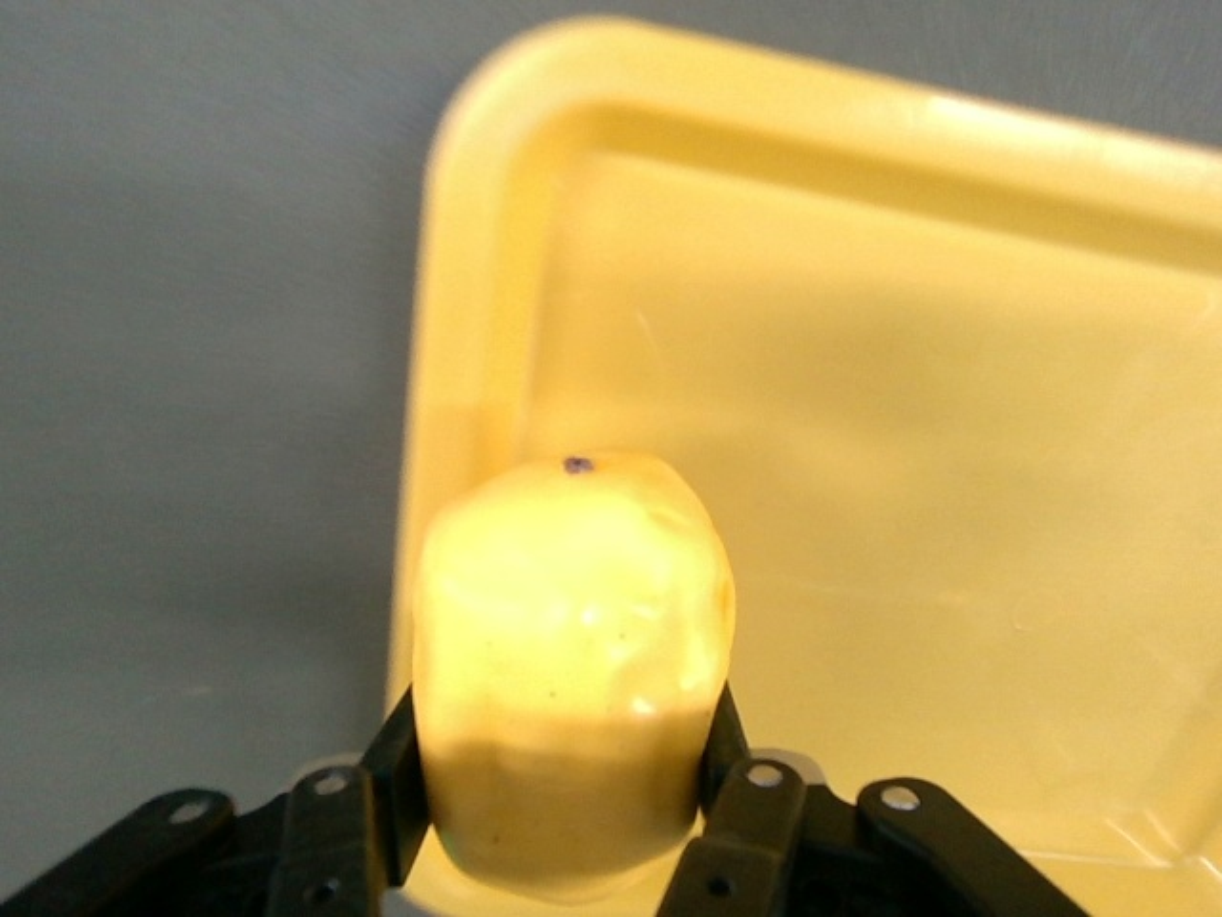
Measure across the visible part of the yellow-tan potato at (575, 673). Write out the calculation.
Real span ≈ 5.4 cm
Endpoints: (413, 673), (726, 673)
Span in pixels = 726 − 413 = 313 px
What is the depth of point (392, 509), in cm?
20.9
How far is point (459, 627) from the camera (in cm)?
11.7
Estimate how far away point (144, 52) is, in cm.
16.2
